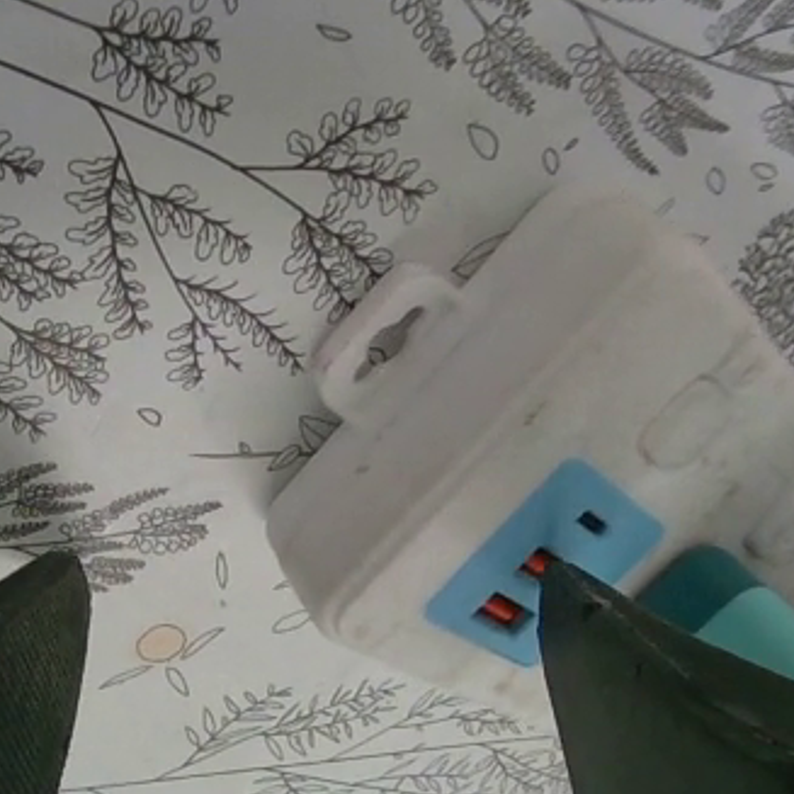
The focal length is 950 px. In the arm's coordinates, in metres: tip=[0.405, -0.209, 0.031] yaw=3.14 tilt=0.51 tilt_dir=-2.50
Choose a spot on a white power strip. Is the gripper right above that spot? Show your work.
White power strip: at (598, 346)
Where the gripper would land: (309, 575)
Gap right in the image ≈ 0.038 m
Gap up in the image ≈ 0.038 m
Image right, in the arm's axes = (cos(yaw), sin(yaw)) = (cos(3.14), sin(3.14)) = (-1.000, 0.002)
Image up, in the arm's axes = (-sin(yaw), cos(yaw)) = (-0.002, -1.000)
Move = gap right * image right + gap up * image up = 0.038 * (-1.000, 0.002) + 0.038 * (-0.002, -1.000) = (-0.038, -0.038) m
Goal = tip + move = (0.405, -0.209) + (-0.038, -0.038) = (0.367, -0.247) m
Distance to move = sqrt((-0.038)^2 + (-0.038)^2) = 0.054 m
Lined up (within 0.02 m)? 0.054 >= 0.02, so no
